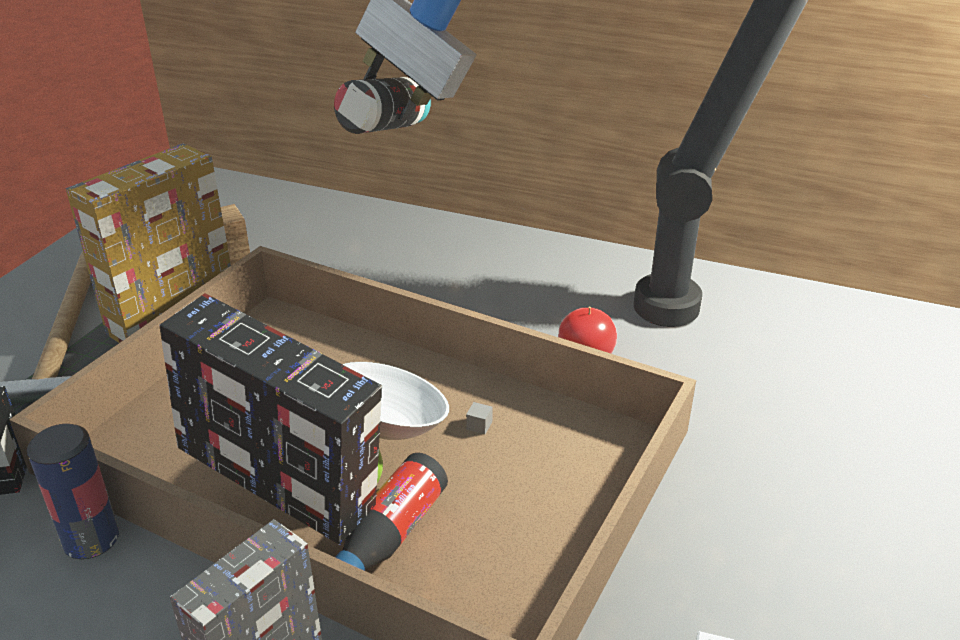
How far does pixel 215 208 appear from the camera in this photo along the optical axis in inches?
47.23

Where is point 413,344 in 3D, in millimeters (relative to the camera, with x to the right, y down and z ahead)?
(-84, 31, 1191)

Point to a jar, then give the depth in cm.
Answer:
(376,104), 109.7 cm

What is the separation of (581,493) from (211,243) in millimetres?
583

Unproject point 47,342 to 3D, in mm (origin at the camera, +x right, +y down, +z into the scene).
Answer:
(-534, 28, 1158)

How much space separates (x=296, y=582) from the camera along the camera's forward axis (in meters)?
0.722

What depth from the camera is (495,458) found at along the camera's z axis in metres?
1.022

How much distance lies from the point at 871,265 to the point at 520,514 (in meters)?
0.650

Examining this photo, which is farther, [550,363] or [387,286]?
[387,286]

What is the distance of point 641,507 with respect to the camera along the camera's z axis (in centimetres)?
93.8

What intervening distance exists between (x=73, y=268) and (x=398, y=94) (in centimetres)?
56.2

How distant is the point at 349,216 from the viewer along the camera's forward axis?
1.474 meters

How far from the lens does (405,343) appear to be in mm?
1194

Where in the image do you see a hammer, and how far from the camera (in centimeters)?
[54,342], 115.5 centimeters

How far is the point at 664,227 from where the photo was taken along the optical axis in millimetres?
1173

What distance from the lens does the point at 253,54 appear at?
4.797 feet

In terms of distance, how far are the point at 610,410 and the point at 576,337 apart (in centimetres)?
9.8

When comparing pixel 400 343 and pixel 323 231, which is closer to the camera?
pixel 400 343

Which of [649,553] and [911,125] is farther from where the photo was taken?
[911,125]
